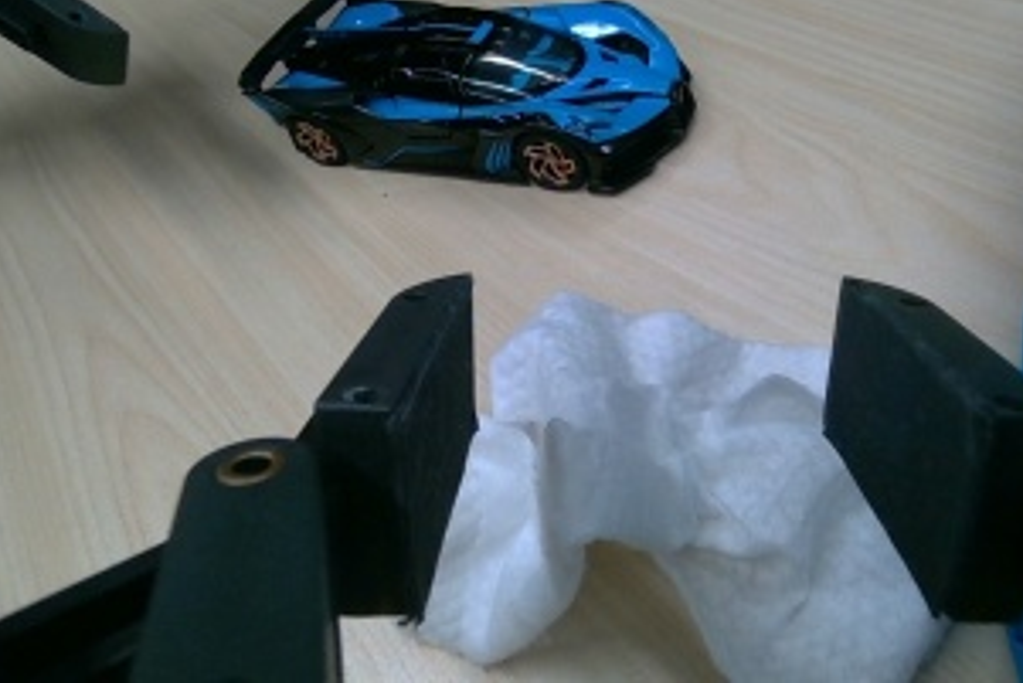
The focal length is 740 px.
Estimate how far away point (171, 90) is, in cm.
32.5
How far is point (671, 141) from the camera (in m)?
0.226
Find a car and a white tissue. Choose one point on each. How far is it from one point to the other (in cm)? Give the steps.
Car: at (518, 96), depth ≈ 22.2 cm
White tissue: at (654, 450), depth ≈ 13.4 cm
Offset in the image plane ≈ 9.2 cm
Depth offset = 22.2 − 13.4 = 8.8 cm
Total distance = √(offset in the image plane² + depth offset²) = √(9.2² + 8.8²) = 12.7 cm
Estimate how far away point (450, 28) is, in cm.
24.1
